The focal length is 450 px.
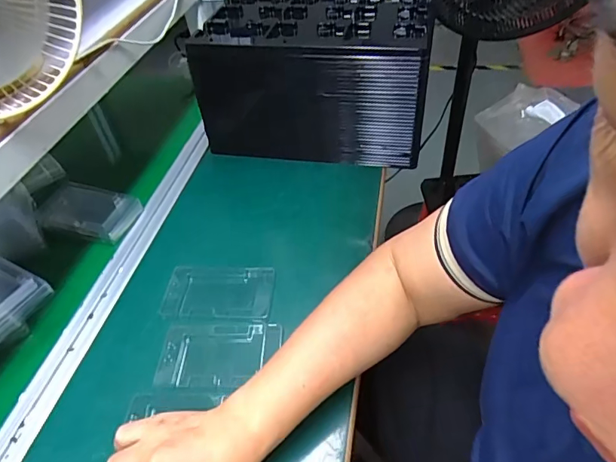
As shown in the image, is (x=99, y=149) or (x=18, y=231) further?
(x=99, y=149)

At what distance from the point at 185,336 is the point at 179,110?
2.208 feet

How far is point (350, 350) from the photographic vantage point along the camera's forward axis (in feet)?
1.338

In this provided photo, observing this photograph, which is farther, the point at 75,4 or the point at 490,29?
the point at 490,29

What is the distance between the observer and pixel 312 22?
0.654m

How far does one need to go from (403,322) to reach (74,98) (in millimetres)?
431

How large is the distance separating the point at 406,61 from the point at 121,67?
369mm

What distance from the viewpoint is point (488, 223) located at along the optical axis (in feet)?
1.086

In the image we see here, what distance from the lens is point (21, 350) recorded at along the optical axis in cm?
52.6

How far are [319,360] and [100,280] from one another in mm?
332

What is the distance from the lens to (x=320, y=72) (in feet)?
1.958

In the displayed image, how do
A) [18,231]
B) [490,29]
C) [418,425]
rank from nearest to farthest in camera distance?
[418,425], [18,231], [490,29]

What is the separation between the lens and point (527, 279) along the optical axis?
0.301 m

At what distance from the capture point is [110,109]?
975mm

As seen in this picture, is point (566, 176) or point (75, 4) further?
point (75, 4)

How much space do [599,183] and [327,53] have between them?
0.526m

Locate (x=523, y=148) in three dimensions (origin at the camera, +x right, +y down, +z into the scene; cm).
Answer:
(15.7, -6.1, 32.6)

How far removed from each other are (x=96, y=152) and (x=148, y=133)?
0.145m

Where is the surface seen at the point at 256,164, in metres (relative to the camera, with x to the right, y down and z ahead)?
(-0.082, -0.106, 0.715)

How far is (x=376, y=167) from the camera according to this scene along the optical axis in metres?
0.691

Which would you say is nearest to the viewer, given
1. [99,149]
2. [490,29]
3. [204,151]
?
[204,151]

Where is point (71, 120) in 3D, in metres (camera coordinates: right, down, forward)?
(-0.263, -0.123, 0.497)

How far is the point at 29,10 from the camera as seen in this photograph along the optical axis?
440 mm
